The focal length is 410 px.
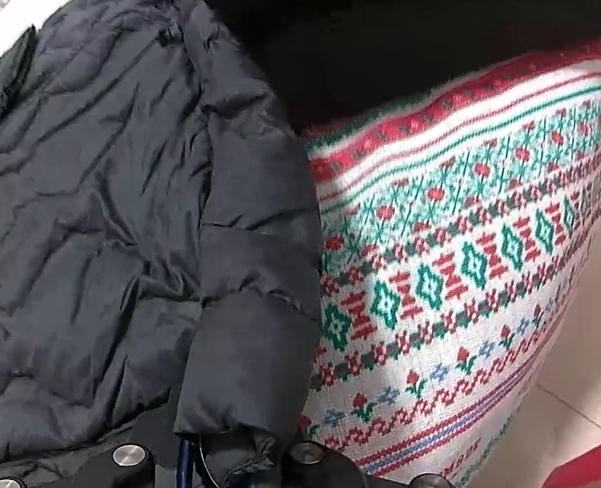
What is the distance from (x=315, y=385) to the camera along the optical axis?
133 millimetres

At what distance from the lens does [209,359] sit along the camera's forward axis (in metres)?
0.093

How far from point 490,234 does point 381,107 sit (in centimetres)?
8.4

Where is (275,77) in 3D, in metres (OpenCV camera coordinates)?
(-0.009, -0.078, 0.180)

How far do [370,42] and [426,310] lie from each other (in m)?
0.116

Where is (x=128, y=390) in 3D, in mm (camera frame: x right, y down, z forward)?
(-69, 60, 149)

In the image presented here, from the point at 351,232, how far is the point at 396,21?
0.318ft

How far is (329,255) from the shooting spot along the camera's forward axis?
158mm

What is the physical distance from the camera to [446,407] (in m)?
0.127

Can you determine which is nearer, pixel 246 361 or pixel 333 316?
pixel 246 361

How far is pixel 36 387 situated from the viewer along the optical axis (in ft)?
0.537

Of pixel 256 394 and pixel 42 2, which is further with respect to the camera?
pixel 42 2

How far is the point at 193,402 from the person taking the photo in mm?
86

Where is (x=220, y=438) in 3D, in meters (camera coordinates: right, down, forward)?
(-0.017, 0.044, 0.085)

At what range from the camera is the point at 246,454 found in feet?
0.268

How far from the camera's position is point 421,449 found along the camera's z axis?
0.123 meters

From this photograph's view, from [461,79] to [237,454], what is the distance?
18.8 cm

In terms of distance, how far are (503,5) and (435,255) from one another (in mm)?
125

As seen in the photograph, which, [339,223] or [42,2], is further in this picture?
[42,2]

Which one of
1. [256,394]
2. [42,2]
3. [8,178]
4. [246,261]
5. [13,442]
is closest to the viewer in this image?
[256,394]

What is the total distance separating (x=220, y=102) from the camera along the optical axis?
15.8 centimetres

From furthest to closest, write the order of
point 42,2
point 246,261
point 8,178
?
point 42,2 > point 8,178 > point 246,261

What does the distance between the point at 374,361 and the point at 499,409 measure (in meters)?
0.062
